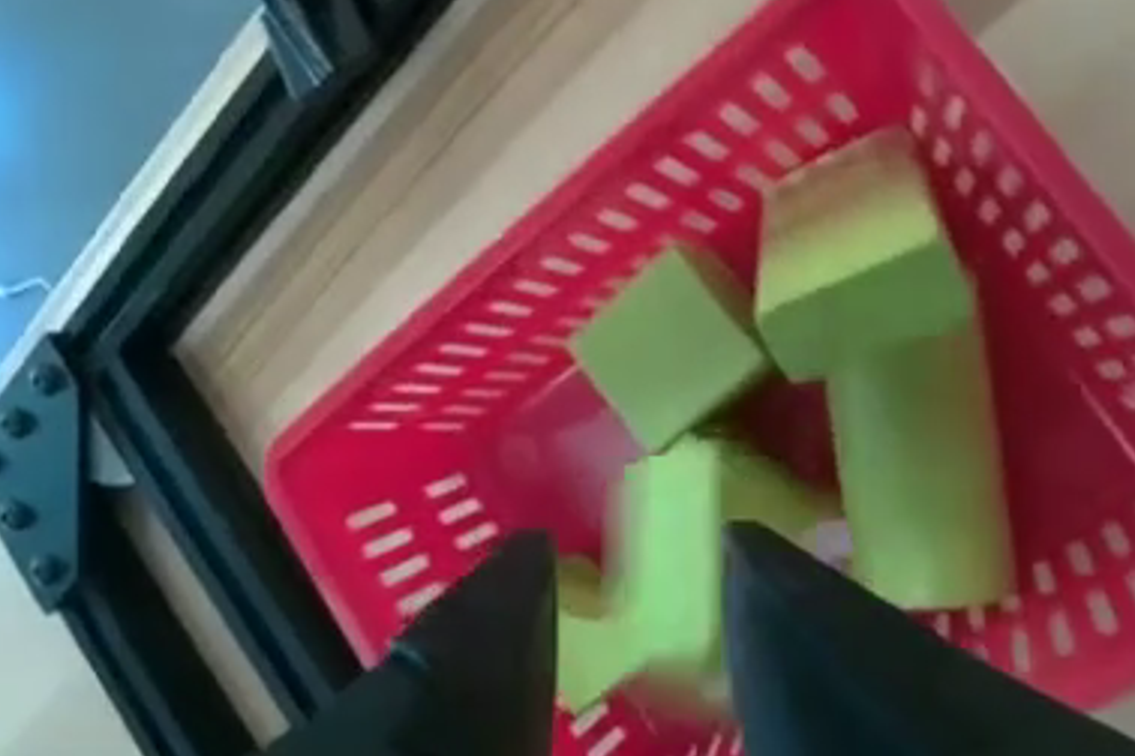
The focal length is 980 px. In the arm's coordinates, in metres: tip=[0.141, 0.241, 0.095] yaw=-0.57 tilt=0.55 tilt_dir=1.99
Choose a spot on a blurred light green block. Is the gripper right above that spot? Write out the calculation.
Blurred light green block: at (665, 562)
Spot straight below the gripper: (835, 471)
Offset right in the image ~ -0.024 m
Offset up in the image ~ -0.014 m
Image right, in the arm's axes = (cos(yaw), sin(yaw)) = (cos(-0.57), sin(-0.57)) = (0.842, -0.540)
Image up, in the arm's axes = (-sin(yaw), cos(yaw)) = (0.540, 0.842)
Move = offset right * image right + offset up * image up = -0.024 * (0.842, -0.540) + (-0.014) * (0.540, 0.842) = (-0.028, 0.001) m
Target = tip + move = (0.141, 0.241) + (-0.028, 0.001) = (0.113, 0.242) m
Distance to move = sqrt((-0.028)**2 + 0.001**2) = 0.028 m
Lined up (within 0.02 m)? 0.028 >= 0.02, so no
